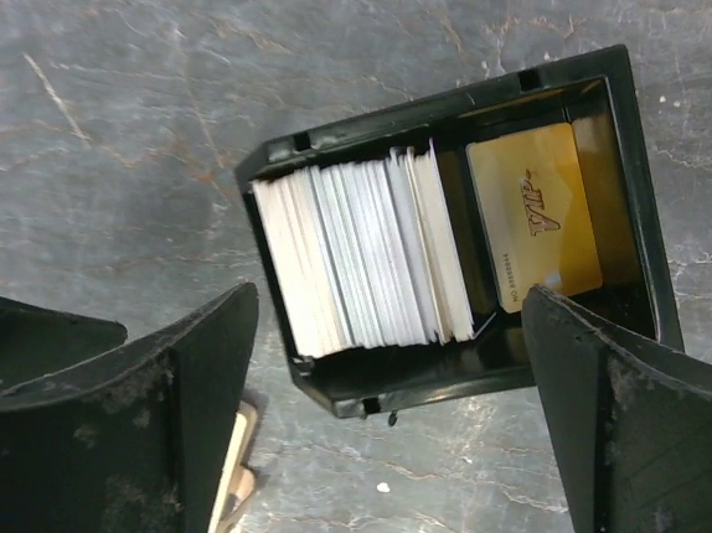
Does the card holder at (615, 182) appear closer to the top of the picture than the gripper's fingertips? Yes.
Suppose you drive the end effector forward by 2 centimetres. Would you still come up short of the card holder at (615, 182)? Yes.
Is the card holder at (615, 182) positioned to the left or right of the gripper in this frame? Right for the card holder at (615, 182).
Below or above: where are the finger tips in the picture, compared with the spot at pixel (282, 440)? The finger tips appear above the spot at pixel (282, 440) in the picture.
